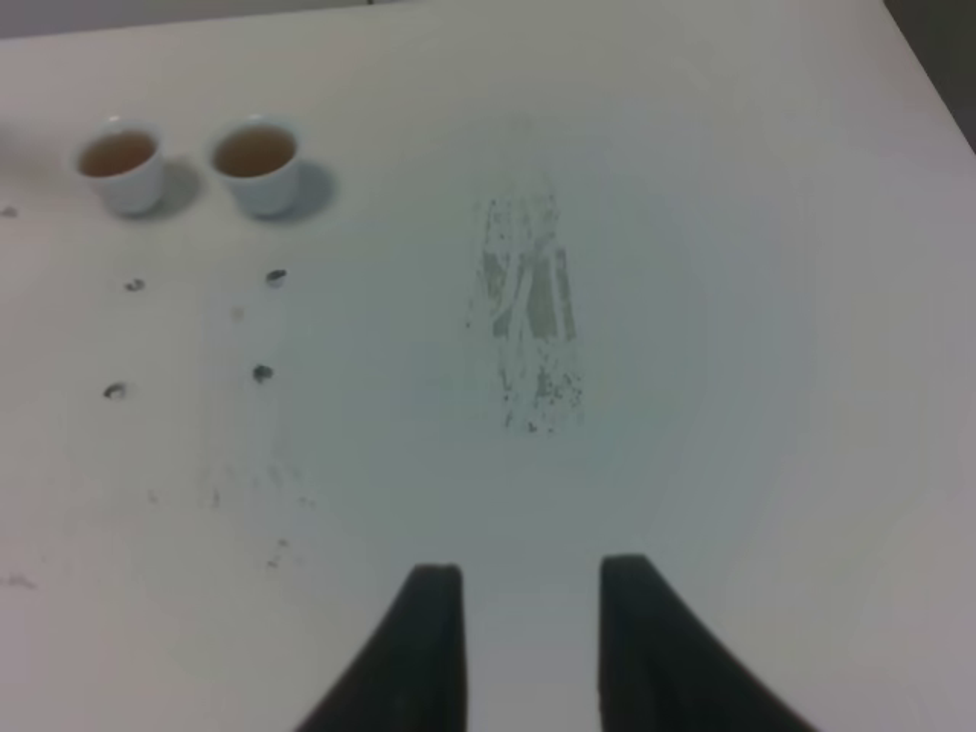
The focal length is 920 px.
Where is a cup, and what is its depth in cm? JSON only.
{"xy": [252, 156], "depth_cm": 52.5}
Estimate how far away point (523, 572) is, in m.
0.383
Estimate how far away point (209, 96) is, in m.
0.615
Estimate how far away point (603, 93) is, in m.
0.592
